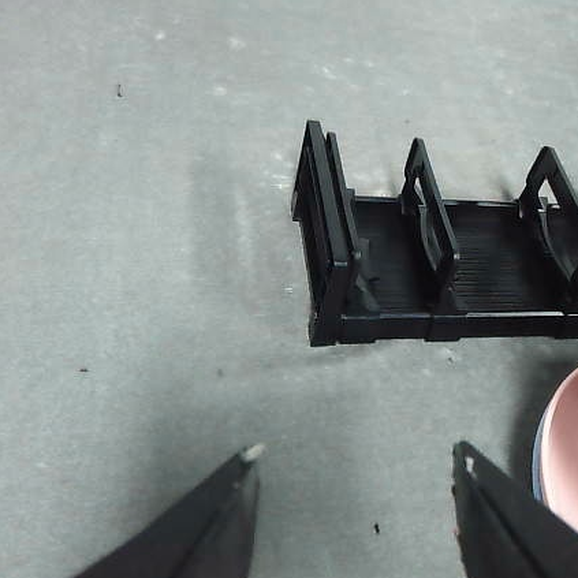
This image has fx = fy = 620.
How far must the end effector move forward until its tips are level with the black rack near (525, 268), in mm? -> 327
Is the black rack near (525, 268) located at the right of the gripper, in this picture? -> Yes
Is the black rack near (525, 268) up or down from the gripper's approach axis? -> down
